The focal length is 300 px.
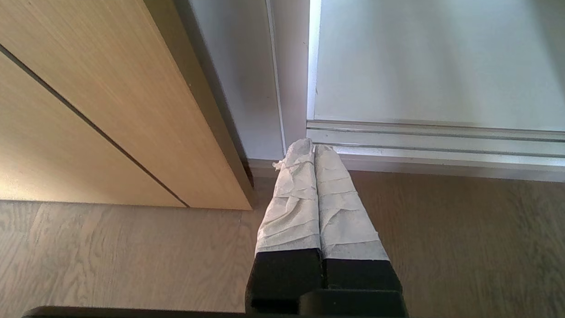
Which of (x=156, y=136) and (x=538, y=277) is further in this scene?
(x=538, y=277)

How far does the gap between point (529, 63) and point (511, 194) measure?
14.76 inches

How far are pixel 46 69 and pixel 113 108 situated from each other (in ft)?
0.239

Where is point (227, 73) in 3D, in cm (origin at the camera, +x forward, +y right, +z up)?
(46.1, -8.4, 13.1)

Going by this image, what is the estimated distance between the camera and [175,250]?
71.1 centimetres

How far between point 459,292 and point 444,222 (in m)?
0.157

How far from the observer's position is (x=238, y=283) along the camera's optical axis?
2.214ft

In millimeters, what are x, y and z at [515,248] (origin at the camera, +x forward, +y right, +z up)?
(699, 543, -209)

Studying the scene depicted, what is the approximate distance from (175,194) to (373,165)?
0.486 m

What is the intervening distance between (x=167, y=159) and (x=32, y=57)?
0.741 feet

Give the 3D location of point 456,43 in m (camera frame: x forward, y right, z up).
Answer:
(0.872, 0.502, 0.332)

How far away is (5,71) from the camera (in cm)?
31.4

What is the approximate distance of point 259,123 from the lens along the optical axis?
1.951ft

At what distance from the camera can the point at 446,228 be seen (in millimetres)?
723

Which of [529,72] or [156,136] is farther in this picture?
[529,72]

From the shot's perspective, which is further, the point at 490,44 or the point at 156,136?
the point at 490,44

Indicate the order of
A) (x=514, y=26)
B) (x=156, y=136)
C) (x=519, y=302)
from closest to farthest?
(x=156, y=136) → (x=519, y=302) → (x=514, y=26)

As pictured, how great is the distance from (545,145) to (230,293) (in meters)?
0.823

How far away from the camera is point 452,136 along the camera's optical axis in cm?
74.9

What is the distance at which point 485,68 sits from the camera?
83.0 cm

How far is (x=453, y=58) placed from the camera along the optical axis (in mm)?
849

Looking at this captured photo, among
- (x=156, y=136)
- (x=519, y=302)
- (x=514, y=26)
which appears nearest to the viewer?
(x=156, y=136)

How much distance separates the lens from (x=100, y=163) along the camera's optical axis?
1.705 ft
